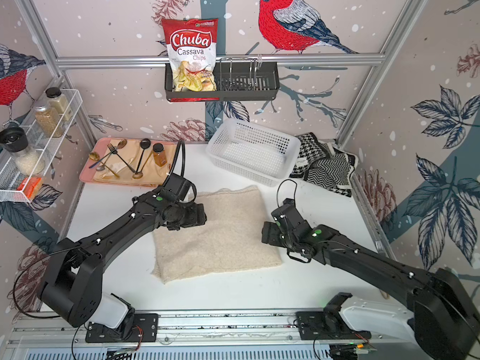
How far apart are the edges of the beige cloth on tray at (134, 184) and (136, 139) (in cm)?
23.9
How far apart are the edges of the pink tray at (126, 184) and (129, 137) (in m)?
0.247
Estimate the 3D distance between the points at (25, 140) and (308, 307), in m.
0.933
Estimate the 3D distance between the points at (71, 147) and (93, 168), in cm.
13.0
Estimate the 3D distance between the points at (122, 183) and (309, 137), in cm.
86.3
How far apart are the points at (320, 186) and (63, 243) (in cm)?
92.1
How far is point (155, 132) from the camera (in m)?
1.238
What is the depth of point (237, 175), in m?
1.083
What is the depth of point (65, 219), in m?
1.030
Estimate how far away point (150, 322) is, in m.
0.750
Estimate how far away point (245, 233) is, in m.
0.920
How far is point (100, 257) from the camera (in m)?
0.449
